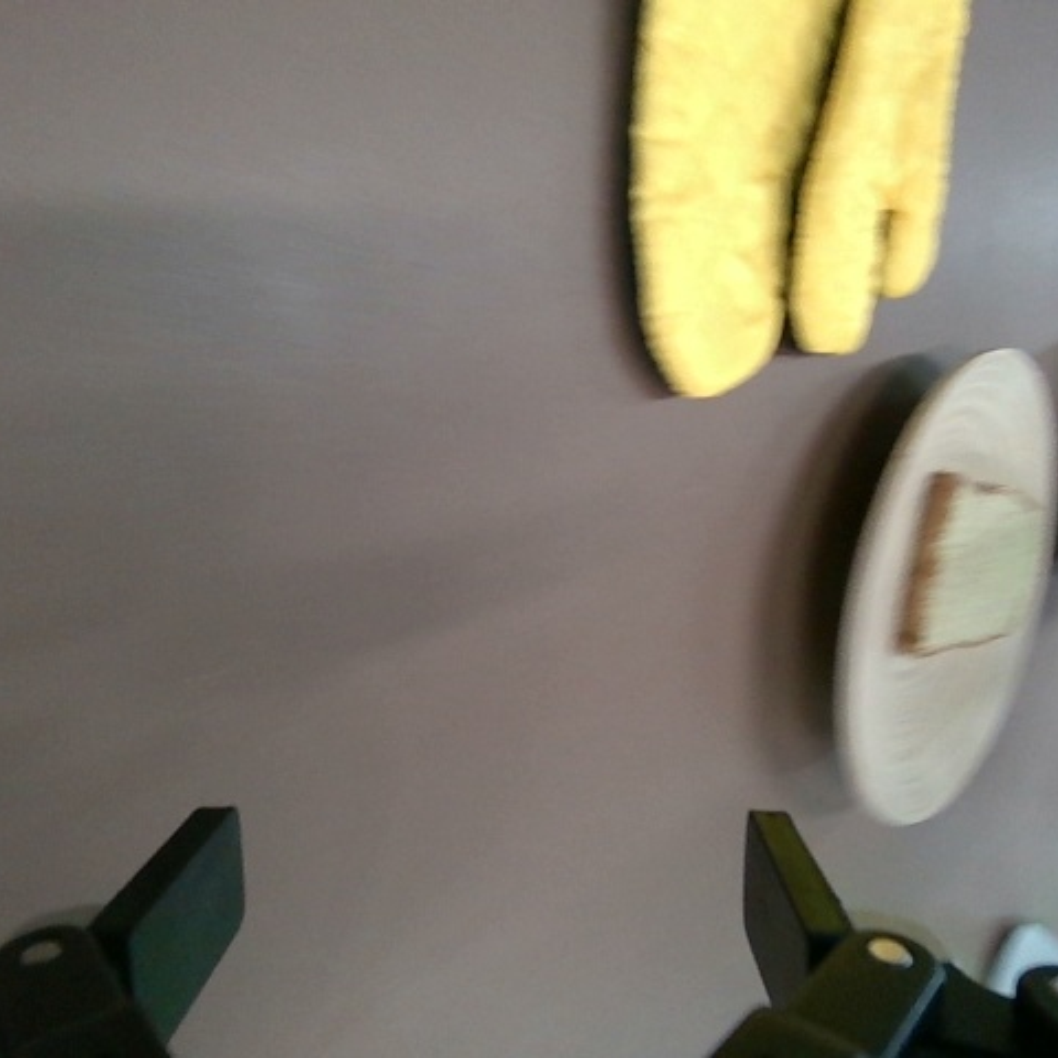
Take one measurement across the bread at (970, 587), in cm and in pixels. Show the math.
Actual size ≈ 11.2 cm
Edge pixels: (957, 646), (993, 483)
Size in the image = √((993 - 957)² + (646 - 483)²) = 167 px
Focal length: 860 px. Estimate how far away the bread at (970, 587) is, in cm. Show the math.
Depth = focal length × actual size / size in the image = 860 × 11.2 / 167 = 57.7 cm
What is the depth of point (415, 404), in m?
0.273
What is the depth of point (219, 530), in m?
0.235
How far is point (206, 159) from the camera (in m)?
0.216
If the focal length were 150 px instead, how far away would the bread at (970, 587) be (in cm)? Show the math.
Depth = focal length × actual size / size in the image = 150 × 11.2 / 167 = 10.1 cm
